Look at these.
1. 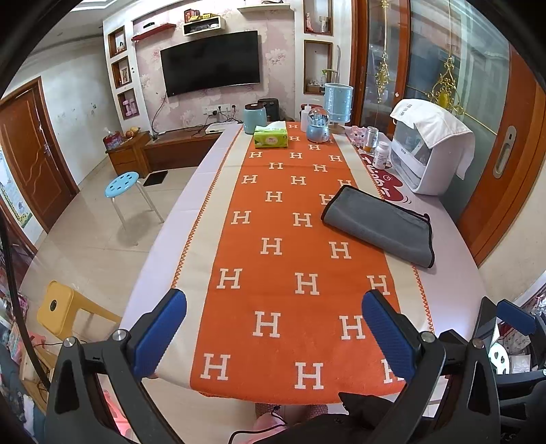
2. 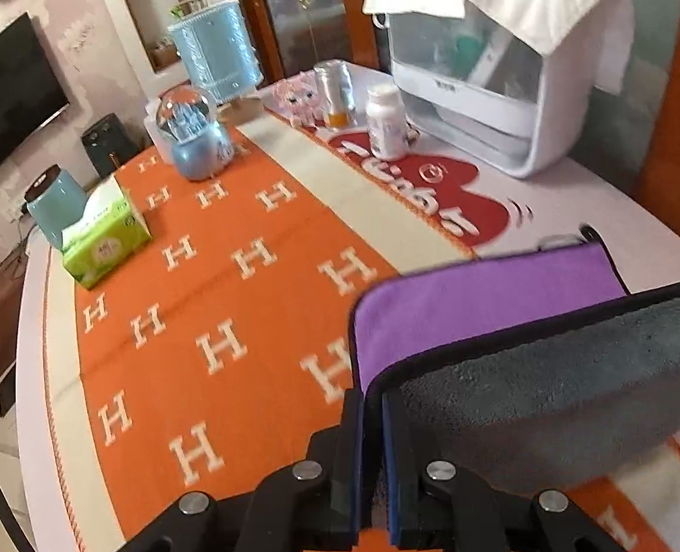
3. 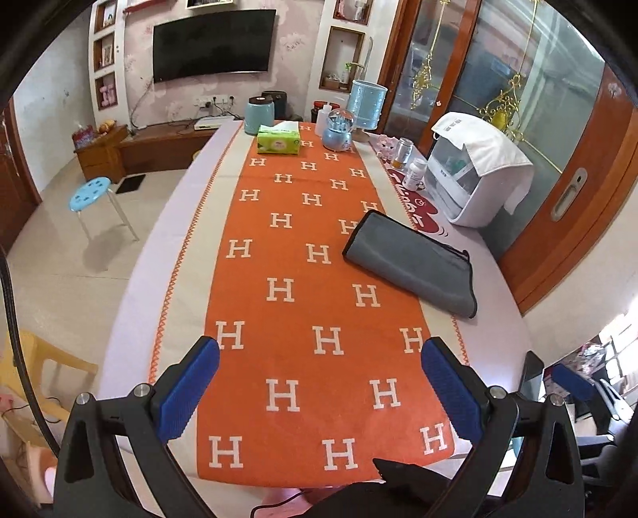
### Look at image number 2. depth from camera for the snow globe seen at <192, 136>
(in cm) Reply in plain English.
Seen from the camera, the snow globe seen at <192, 136> lies at a depth of 49.7 centimetres.

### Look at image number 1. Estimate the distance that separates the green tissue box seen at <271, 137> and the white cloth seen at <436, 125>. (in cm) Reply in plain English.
Taking depth into account, the green tissue box seen at <271, 137> and the white cloth seen at <436, 125> are 59.1 centimetres apart.

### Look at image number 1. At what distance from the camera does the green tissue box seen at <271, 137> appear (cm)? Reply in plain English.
The distance between the lens and the green tissue box seen at <271, 137> is 75.6 centimetres.

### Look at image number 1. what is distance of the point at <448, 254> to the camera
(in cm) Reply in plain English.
As far as I can tell, the point at <448, 254> is 40.8 centimetres from the camera.

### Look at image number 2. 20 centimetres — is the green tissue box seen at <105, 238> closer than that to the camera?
no

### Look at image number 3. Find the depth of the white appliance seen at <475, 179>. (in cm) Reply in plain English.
The white appliance seen at <475, 179> appears at a camera distance of 50.1 centimetres.

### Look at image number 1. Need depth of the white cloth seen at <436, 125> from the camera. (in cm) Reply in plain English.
The white cloth seen at <436, 125> sits 39.6 centimetres from the camera.

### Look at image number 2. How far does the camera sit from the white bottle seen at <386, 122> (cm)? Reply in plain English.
The camera sees the white bottle seen at <386, 122> at a depth of 43.2 centimetres.

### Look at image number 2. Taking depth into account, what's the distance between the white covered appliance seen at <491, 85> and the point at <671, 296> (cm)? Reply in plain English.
From the white covered appliance seen at <491, 85> to the point at <671, 296> it is 32.1 centimetres.

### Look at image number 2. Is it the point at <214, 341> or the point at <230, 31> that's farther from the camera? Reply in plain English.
Between the point at <214, 341> and the point at <230, 31>, the one lying at greater depth is the point at <230, 31>.

